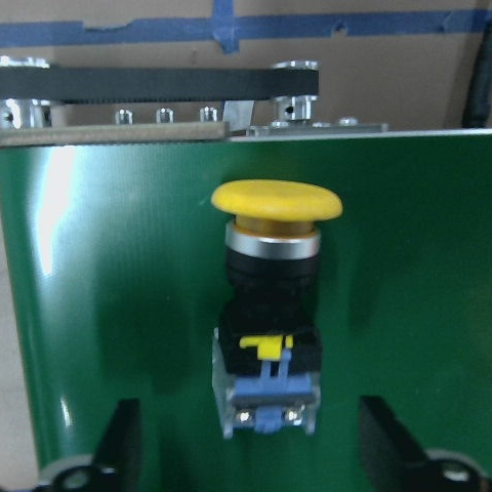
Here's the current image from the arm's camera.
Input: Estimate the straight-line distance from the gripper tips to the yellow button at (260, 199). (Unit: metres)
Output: 0.074 m away.
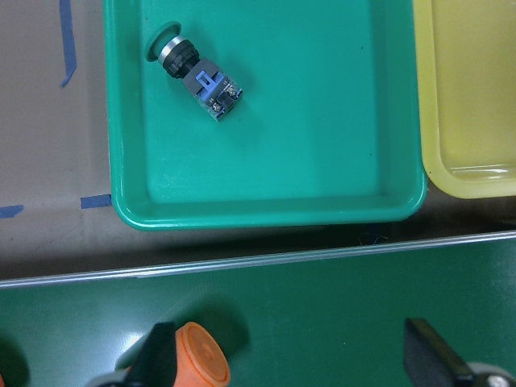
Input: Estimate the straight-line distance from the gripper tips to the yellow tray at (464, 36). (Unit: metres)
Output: 0.294 m away.
